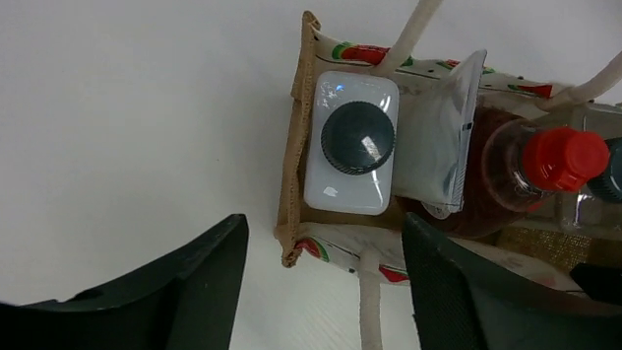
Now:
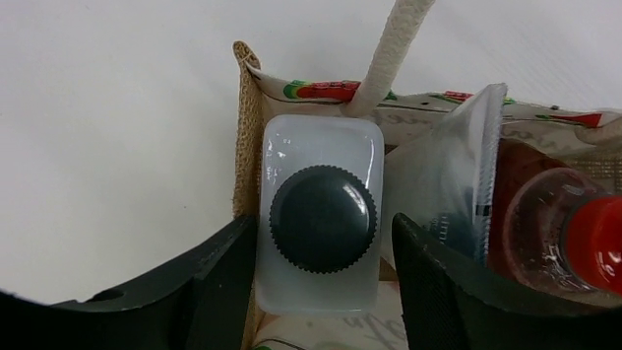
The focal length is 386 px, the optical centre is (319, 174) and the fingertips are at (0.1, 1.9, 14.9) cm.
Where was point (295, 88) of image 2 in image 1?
[343, 48]
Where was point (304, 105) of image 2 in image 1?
[344, 65]
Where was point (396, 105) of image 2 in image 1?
[409, 72]
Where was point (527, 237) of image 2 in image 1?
[497, 168]
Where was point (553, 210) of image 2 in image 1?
[515, 147]
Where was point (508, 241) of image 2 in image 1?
[485, 172]
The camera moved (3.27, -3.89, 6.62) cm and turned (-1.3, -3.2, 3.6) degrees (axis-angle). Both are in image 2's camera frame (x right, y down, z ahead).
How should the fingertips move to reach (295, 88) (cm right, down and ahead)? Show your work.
Match in image 1: (343, 48)
Lens distortion: small
Corrected for the turn = (343, 48) rotated by (1.3, 3.2, -3.6) degrees = (357, 36)
Disparity in x = 357 − 295 = 62 px
Pixels from centre = 357 − 319 = 38 px
Depth = (focal length × move right − pixels from centre × move ahead) ÷ disparity = (386 × 3.27 − 38 × 6.62) ÷ 62 = (1262.22 − 251.56) ÷ 62 = 1010.66 ÷ 62 = 16.3 cm
Right of the camera = (x − centre x) × depth ÷ focal length = (295 − 319) × 16.3 ÷ 386 = -1.0 cm
Down from the camera = (y − centre y) × depth ÷ focal length = (88 − 174) × 16.3 ÷ 386 = -3.6 cm
From the fingertips = (right, down, depth) − fingertips = (-1.0, -3.6, 16.3) − (0.1, 1.9, 14.9) = (-1.1, -5.5, 1.4) cm
Between the fingers? no
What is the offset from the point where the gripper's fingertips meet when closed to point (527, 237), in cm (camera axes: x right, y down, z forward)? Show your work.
Match in image 1: (497, 168)
Lens distortion: small
Corrected for the turn = (497, 168) rotated by (1.3, 3.2, -3.6) degrees = (523, 147)
Disparity in y = 147 − 237 = -90 px
Pixels from centre = 147 − 174 = -27 px
Depth = (focal length × move down − pixels from centre × move ahead) ÷ disparity = (386 × (-3.89) − (-27) × 6.62) ÷ (-90) = (-1501.54 − (-178.74)) ÷ (-90) = -1322.8 ÷ (-90) = 14.7 cm
Right of the camera = (x − centre x) × depth ÷ focal length = (527 − 319) × 14.7 ÷ 386 = 7.9 cm
Down from the camera = (y − centre y) × depth ÷ focal length = (237 − 174) × 14.7 ÷ 386 = 2.4 cm
From the fingertips = (right, down, depth) − fingertips = (7.9, 2.4, 14.7) − (0.1, 1.9, 14.9) = (7.8, 0.5, -0.2) cm
Between the fingers? no
